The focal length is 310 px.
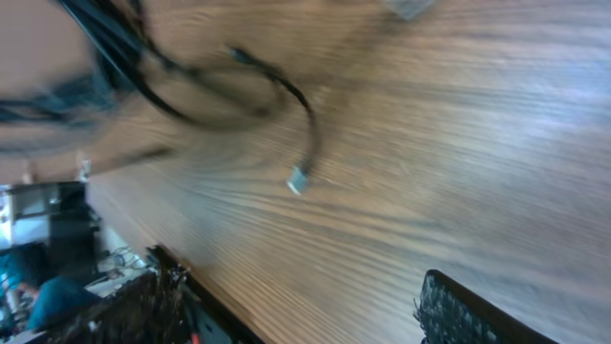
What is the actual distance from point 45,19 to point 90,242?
331.9 centimetres

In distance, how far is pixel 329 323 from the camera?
0.285 metres

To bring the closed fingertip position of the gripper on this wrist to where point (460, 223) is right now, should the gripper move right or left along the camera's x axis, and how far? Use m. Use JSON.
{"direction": "right", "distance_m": 0.105}

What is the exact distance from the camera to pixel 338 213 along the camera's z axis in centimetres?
27.0

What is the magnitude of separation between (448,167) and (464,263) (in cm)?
6.4

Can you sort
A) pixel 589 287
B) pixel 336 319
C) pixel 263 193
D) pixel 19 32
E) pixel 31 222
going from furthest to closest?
pixel 31 222, pixel 19 32, pixel 263 193, pixel 336 319, pixel 589 287

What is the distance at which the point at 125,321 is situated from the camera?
65 mm

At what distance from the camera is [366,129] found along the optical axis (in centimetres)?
24.6

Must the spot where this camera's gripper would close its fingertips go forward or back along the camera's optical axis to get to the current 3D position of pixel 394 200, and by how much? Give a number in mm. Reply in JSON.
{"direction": "forward", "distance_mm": 140}

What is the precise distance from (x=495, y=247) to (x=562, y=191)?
1.94 inches

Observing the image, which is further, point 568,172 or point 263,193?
point 263,193

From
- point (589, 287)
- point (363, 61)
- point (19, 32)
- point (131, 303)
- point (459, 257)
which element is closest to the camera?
point (131, 303)

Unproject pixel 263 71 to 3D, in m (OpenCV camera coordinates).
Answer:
(-0.040, -0.101, 0.317)

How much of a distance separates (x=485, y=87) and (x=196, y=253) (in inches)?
15.70

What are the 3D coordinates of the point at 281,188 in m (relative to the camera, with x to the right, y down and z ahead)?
(-0.022, 0.019, 0.314)

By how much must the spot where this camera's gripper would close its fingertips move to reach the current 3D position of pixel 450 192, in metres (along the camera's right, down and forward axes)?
(0.099, -0.020, 0.113)

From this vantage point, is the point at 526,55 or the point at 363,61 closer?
the point at 526,55

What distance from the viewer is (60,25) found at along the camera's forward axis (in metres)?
0.674

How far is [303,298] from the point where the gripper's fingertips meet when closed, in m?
0.229

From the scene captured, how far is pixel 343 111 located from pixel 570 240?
0.169 metres

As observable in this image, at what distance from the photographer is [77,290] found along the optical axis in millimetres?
1625

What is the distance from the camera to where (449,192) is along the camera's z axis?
0.208 metres

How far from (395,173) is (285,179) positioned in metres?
0.115

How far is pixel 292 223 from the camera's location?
30.7 cm

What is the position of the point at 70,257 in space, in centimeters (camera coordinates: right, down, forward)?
(-231.8, 86.9, 305.4)

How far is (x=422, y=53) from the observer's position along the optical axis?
8.36 inches

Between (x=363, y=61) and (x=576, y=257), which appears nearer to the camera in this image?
(x=576, y=257)
